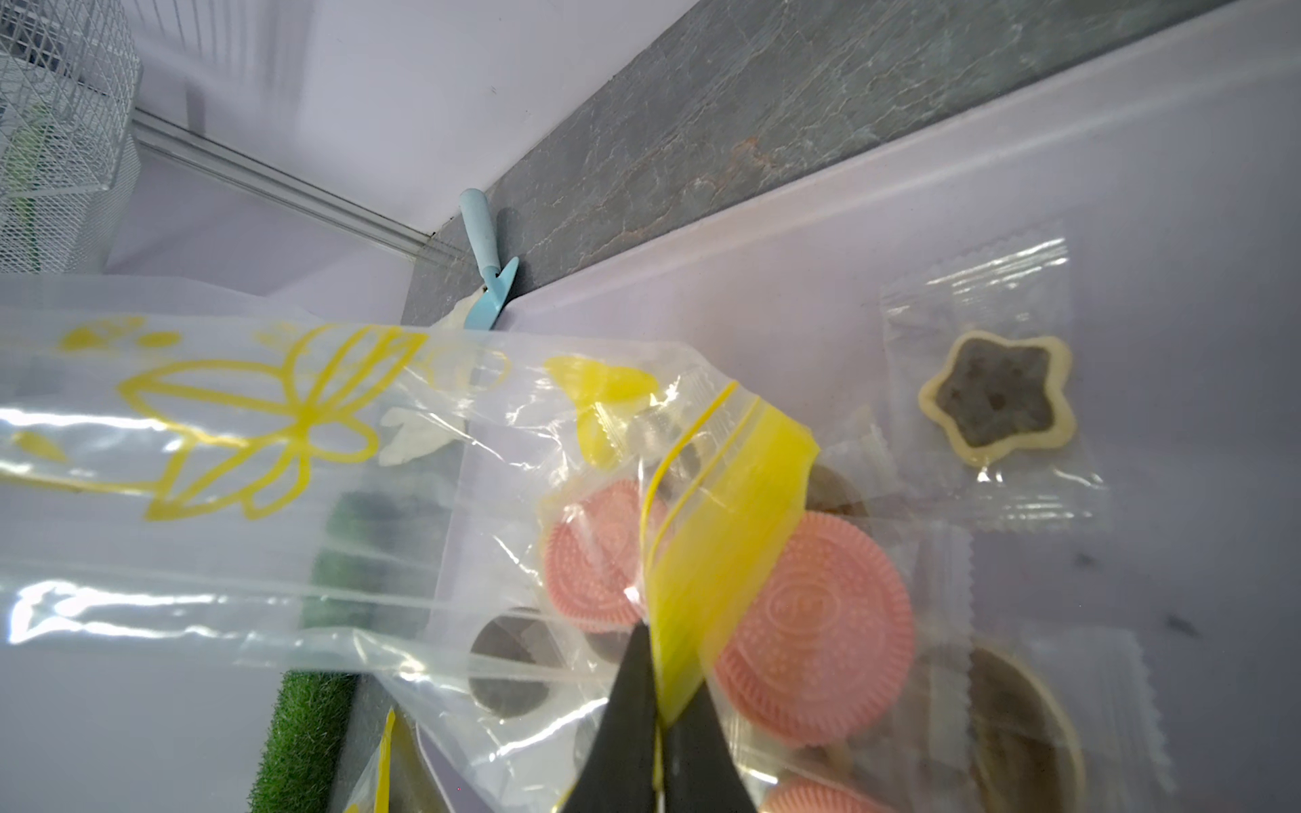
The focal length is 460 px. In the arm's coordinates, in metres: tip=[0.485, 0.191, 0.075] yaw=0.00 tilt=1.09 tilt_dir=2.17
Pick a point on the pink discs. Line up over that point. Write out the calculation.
Pink discs: at (817, 625)
Going straight down, the gripper lands at: (800, 635)
Offset right in the picture ≈ 0.023 m
Offset up in the picture ≈ 0.005 m
Picture right, in the arm's axes = (cos(yaw), sin(yaw)) = (cos(0.00), sin(0.00)) = (1.000, 0.000)
Picture up, in the arm's axes = (-sin(yaw), cos(yaw)) = (0.000, 1.000)
Move = offset right × picture right + offset up × picture up = 0.023 × (1.000, 0.000) + 0.005 × (0.000, 1.000) = (0.023, 0.005) m
New position = tip + move = (0.485, 0.191) + (0.023, 0.005) = (0.508, 0.196) m
Length of the move = √(0.023² + 0.005²) = 0.024 m
Lined up already (within 0.02 m)? 0.024 ≥ 0.02, so no
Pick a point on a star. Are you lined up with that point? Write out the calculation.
Star: at (996, 402)
Going straight down, the gripper lands at: (800, 635)
Offset right in the picture ≈ 0.058 m
Offset up in the picture ≈ 0.051 m
Picture right, in the arm's axes = (cos(yaw), sin(yaw)) = (cos(0.00), sin(0.00)) = (1.000, 0.000)
Picture up, in the arm's axes = (-sin(yaw), cos(yaw)) = (0.000, 1.000)
Move = offset right × picture right + offset up × picture up = 0.058 × (1.000, 0.000) + 0.051 × (0.000, 1.000) = (0.058, 0.051) m
New position = tip + move = (0.485, 0.191) + (0.058, 0.051) = (0.543, 0.242) m
Length of the move = √(0.058² + 0.051²) = 0.077 m
Lined up (within 0.02 m)? 0.077 ≥ 0.02, so no
